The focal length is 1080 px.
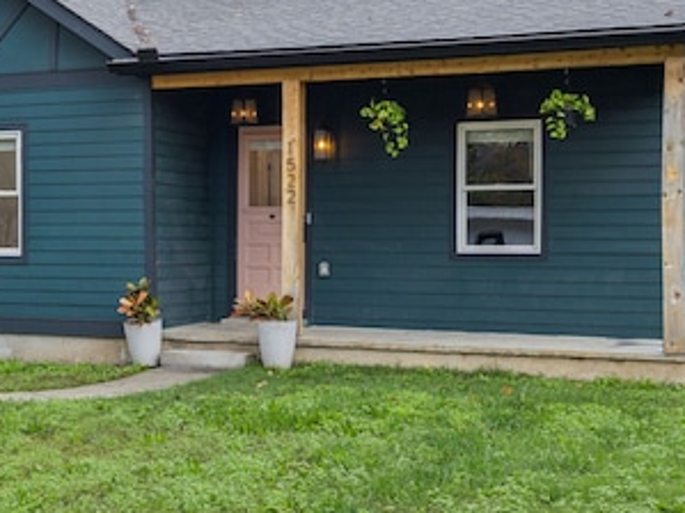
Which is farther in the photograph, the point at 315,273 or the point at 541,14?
the point at 315,273

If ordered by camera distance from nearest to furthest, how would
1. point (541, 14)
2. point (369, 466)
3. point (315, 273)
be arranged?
1. point (369, 466)
2. point (541, 14)
3. point (315, 273)

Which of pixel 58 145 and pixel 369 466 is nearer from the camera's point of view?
pixel 369 466

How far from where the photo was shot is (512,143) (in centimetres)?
1065

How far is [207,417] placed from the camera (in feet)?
23.5

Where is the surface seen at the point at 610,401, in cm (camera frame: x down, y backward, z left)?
(106, -818, -194)

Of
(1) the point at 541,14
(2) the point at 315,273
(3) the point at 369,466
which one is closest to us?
(3) the point at 369,466

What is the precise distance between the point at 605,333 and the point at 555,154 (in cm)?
172

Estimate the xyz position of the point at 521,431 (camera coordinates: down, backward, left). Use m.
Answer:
(1.09, -6.95, -1.11)

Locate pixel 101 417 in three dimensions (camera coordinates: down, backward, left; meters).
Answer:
(1.10, -7.21, 1.63)

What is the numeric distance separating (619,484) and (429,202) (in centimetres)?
555

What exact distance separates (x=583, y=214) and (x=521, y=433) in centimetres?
389

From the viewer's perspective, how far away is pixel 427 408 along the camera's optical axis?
7.56m

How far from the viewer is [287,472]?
575 centimetres

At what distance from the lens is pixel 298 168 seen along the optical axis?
32.7 feet

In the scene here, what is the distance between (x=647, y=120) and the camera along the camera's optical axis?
10107 mm

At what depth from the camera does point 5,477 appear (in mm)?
5574

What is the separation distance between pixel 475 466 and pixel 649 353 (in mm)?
3782

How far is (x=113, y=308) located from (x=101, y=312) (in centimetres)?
13

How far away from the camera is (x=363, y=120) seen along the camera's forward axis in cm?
1110

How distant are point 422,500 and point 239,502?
0.88 meters

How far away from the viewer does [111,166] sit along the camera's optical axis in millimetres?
10528
